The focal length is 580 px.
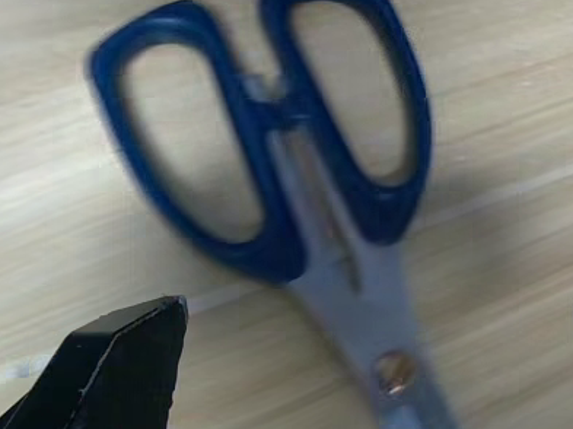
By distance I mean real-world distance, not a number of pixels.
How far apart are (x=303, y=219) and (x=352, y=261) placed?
16 mm

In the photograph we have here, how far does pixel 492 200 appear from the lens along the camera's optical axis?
0.155m

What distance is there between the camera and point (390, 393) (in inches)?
5.29

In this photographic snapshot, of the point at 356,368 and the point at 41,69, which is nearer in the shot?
the point at 356,368

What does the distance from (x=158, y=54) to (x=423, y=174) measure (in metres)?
0.078

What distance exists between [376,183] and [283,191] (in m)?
0.026

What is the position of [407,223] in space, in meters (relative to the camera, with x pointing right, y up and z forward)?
(0.031, -0.003, 0.148)

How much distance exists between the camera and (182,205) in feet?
0.489

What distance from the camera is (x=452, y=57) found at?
16.9 centimetres

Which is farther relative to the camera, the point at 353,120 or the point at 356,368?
the point at 353,120

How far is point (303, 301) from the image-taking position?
0.139 m

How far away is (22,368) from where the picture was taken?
0.441 feet

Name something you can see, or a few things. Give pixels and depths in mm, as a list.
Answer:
- scissors (303, 205): 148 mm

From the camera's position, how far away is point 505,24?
17.4 cm

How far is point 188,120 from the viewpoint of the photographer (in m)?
0.155

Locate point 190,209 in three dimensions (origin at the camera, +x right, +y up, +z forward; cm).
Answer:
(-2.4, 0.1, 14.8)
